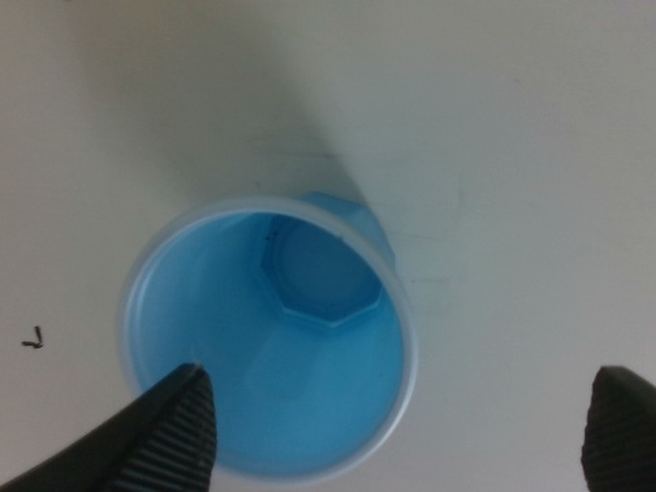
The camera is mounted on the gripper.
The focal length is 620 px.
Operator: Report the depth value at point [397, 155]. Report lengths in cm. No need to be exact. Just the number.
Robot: 20
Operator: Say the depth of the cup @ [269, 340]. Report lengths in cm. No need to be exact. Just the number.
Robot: 20
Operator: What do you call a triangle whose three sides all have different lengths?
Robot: A scalene triangle
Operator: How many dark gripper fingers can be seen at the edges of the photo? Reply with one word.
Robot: Two
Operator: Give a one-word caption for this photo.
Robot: Cup
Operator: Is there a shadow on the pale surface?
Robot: Yes, a soft shadow falls across the surface.
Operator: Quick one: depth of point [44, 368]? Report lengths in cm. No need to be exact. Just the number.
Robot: 24
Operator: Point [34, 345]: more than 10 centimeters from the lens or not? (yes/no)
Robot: yes
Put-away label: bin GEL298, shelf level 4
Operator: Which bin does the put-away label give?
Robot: Bin GEL298
